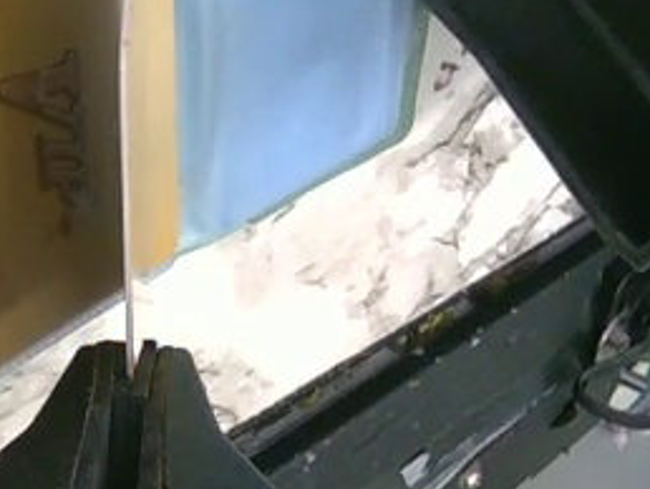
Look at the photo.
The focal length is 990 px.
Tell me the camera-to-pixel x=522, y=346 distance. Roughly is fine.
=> 16 in
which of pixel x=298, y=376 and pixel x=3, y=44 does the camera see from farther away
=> pixel x=298, y=376
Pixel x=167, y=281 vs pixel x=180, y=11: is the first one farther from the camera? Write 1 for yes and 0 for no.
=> 1
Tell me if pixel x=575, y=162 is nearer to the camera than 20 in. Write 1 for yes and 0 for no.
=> 1
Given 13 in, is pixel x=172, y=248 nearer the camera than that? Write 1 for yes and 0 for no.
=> 1
